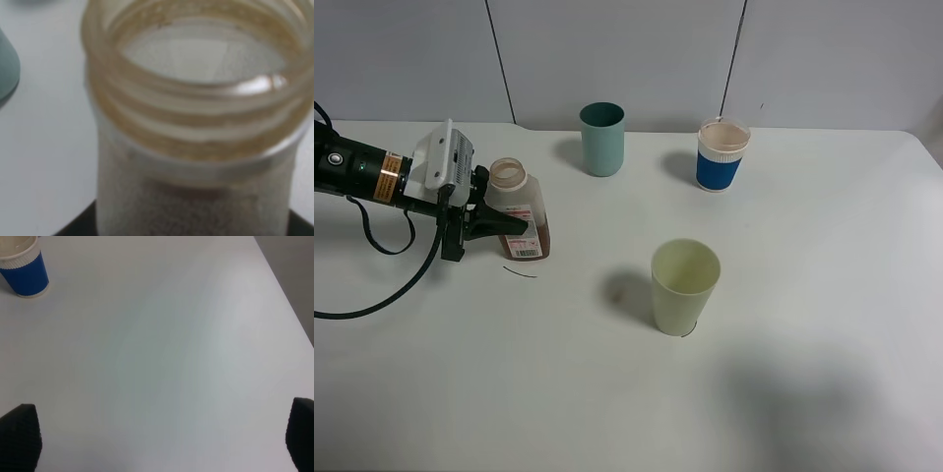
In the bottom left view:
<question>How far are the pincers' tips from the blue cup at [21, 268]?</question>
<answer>394 millimetres</answer>
